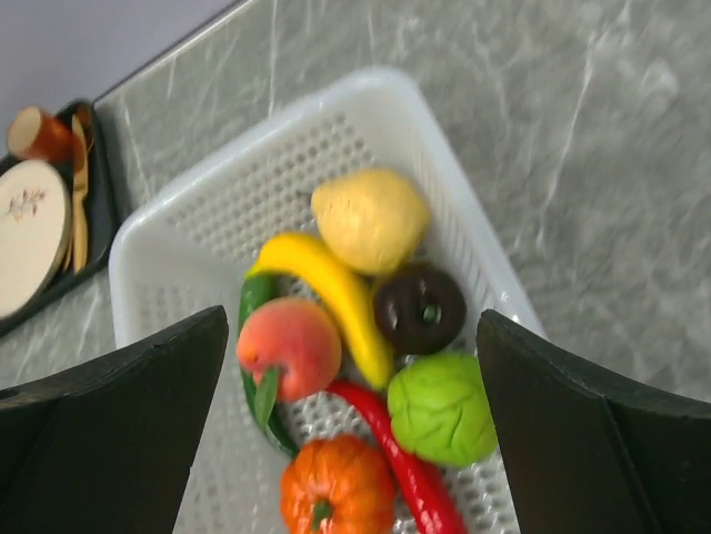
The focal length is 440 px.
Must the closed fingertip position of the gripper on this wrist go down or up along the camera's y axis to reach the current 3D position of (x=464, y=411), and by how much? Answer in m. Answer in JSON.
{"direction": "down", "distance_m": 0.063}

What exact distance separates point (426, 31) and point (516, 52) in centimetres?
8.7

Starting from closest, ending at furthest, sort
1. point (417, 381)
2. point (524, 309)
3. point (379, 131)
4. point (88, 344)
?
point (524, 309) → point (417, 381) → point (379, 131) → point (88, 344)

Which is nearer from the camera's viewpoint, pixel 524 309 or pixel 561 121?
pixel 524 309

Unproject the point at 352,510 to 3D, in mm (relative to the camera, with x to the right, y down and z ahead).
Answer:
(-7, 151, 267)

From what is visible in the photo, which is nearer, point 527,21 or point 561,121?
point 561,121

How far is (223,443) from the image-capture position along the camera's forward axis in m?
0.33

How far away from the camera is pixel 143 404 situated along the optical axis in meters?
0.10

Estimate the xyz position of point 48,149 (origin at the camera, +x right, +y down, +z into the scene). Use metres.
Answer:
(-0.388, -0.141, 0.530)

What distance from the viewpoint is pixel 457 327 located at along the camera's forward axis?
0.905 ft

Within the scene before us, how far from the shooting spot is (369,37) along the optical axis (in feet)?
1.37

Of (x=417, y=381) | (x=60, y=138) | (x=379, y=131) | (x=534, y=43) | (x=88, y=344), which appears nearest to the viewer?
(x=417, y=381)

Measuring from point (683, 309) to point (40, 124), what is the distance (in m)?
0.67

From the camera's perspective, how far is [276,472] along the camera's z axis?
347 millimetres

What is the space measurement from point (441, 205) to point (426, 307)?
0.07 metres

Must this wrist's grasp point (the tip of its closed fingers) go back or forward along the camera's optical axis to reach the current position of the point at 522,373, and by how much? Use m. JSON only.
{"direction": "back", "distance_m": 0.045}

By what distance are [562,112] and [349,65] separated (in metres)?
0.20

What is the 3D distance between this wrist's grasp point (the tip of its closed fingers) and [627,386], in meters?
0.09

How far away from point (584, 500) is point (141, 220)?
0.34m

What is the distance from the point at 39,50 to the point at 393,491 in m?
0.60

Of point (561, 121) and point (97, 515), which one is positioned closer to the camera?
point (97, 515)

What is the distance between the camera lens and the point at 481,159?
347mm

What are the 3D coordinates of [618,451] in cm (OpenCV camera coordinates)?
(3.8, 2.8, 6.5)

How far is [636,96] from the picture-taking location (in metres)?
0.31

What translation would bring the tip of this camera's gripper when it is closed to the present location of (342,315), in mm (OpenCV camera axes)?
(-10, 18, 169)

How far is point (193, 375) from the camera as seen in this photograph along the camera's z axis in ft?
0.40

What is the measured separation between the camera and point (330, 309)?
326 millimetres
